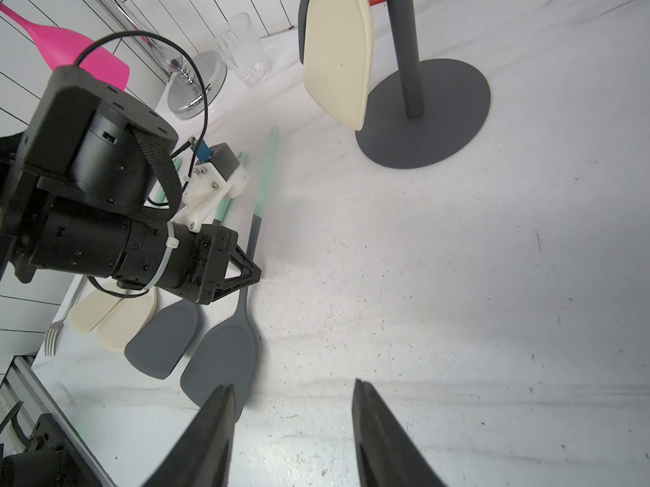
In the comparison between point [352, 138] and point [525, 102], the closer to the camera is point [525, 102].
Comparing how far point [392, 363] and point [167, 418] are from the camera, the farther is point [167, 418].
The distance from the camera to point [93, 436] is 35 cm.
The z-distance from the camera to point [465, 375] is 23 cm.
The distance from the camera to point [37, 22] is 46 cm.
Taking depth into account, point [392, 363] and point [352, 138] are 25 cm apart.
